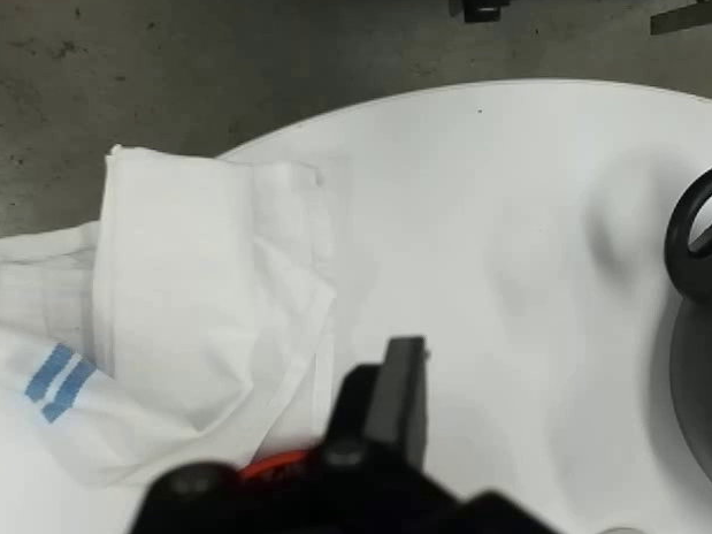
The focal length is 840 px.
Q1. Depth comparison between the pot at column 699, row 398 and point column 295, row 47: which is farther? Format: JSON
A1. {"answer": "point column 295, row 47"}

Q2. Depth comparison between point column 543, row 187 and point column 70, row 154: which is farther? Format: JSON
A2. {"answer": "point column 70, row 154"}

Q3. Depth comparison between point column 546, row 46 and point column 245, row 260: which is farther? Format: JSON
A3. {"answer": "point column 546, row 46"}

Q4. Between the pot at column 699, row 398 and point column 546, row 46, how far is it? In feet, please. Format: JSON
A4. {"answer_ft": 3.4}

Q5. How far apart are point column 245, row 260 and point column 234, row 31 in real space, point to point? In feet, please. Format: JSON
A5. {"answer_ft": 3.3}

